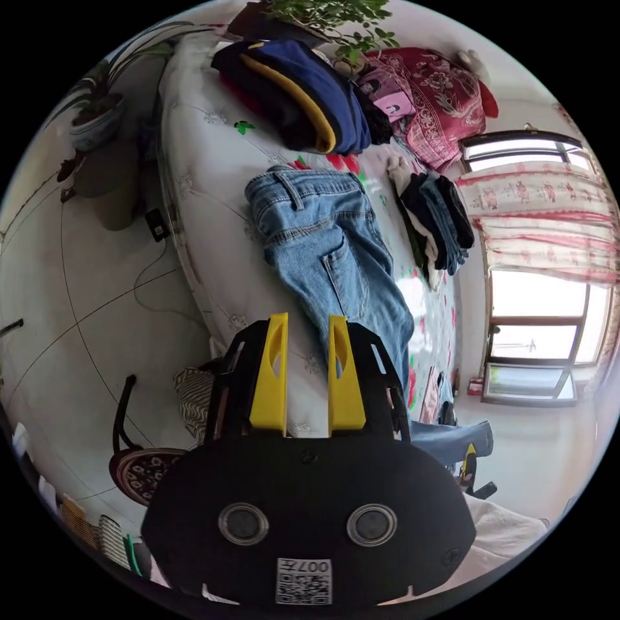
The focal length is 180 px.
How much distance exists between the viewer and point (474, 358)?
6.719 ft

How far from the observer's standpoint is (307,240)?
20.9cm

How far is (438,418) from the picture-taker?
100.6 cm

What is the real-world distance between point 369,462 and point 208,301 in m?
0.259

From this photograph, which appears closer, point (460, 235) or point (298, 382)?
point (298, 382)

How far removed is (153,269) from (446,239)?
4.720 ft

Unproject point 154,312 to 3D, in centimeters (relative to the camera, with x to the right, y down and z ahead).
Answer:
(-87.4, -1.3, 76.6)

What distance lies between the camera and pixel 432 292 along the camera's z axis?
3.007ft

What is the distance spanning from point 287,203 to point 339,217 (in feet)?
0.538

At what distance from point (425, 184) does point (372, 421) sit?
0.790 metres

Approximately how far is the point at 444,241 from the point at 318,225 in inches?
26.02

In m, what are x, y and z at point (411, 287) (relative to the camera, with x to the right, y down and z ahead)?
(0.379, -0.105, 0.647)

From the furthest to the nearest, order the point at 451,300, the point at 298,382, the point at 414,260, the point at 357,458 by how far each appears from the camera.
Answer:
1. the point at 451,300
2. the point at 414,260
3. the point at 298,382
4. the point at 357,458

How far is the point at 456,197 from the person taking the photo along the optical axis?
0.492 m

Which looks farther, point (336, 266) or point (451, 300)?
point (451, 300)

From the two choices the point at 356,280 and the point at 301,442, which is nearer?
the point at 301,442

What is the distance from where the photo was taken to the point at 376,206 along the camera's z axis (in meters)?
0.479

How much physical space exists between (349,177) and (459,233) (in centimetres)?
55.1

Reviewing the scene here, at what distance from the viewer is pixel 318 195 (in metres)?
0.235

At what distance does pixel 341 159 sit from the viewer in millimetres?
369

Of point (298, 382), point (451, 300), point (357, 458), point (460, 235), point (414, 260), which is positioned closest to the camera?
point (357, 458)

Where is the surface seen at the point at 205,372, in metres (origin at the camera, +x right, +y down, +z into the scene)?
(-0.545, 0.293, 0.790)

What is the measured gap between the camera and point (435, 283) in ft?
2.755
